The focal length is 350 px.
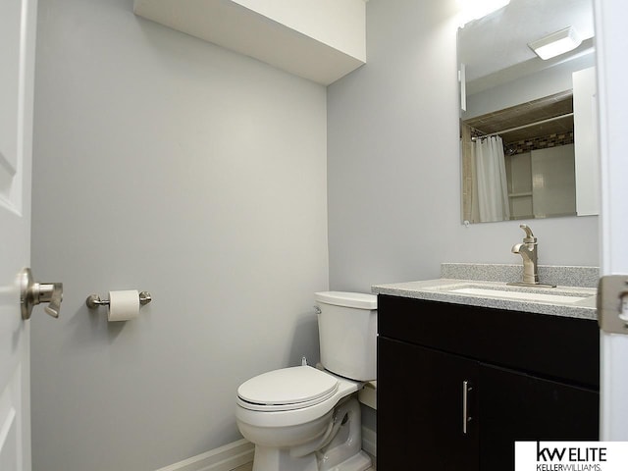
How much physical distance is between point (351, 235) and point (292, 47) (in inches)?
42.7

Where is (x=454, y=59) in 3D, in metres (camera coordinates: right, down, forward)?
(0.65, -0.82, 1.60)

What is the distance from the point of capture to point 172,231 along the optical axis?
1652mm

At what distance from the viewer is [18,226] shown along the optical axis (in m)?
0.51

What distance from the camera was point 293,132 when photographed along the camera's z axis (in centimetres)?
211

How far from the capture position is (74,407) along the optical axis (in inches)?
54.2

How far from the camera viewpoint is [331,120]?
224 cm

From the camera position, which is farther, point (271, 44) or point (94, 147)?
point (271, 44)

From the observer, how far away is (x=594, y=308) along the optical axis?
81cm

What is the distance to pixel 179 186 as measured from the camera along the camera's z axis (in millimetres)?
1679

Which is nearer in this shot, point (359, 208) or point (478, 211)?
point (478, 211)

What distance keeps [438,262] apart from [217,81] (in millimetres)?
1453

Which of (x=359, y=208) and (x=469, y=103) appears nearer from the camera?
(x=469, y=103)

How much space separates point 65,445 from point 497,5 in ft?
8.25

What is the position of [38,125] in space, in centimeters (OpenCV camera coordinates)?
(-108, -43, 135)

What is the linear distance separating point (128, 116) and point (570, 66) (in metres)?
1.80

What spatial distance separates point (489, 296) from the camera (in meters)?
0.99

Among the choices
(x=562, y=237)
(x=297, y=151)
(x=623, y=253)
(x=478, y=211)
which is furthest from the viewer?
(x=297, y=151)

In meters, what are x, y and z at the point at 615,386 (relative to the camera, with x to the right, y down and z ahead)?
(0.35, 0.17, 0.40)

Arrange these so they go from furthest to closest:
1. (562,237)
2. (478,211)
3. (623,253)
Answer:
1. (478,211)
2. (562,237)
3. (623,253)

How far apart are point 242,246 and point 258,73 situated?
993mm

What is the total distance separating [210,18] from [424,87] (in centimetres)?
107

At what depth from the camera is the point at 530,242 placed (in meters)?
1.29
